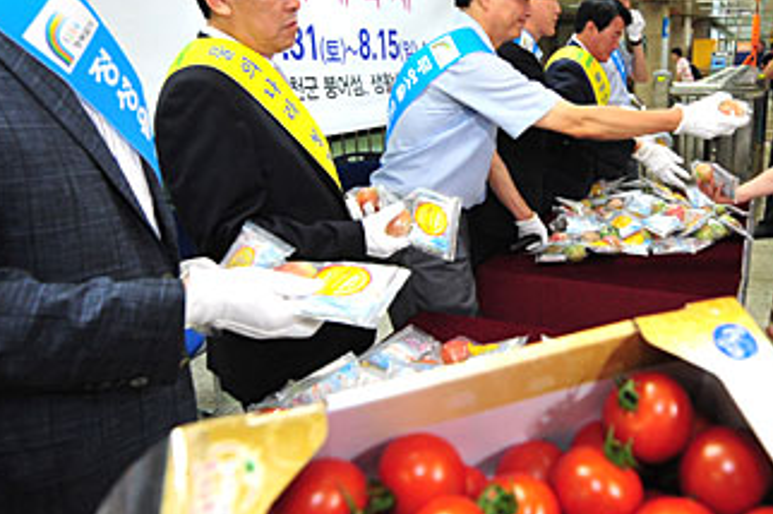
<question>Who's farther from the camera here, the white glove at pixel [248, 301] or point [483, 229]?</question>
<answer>point [483, 229]</answer>
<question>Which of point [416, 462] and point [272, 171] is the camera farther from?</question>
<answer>point [272, 171]</answer>
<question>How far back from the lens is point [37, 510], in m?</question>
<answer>~1.09 m</answer>
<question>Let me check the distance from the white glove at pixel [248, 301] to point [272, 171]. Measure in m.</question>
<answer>~0.52 m</answer>
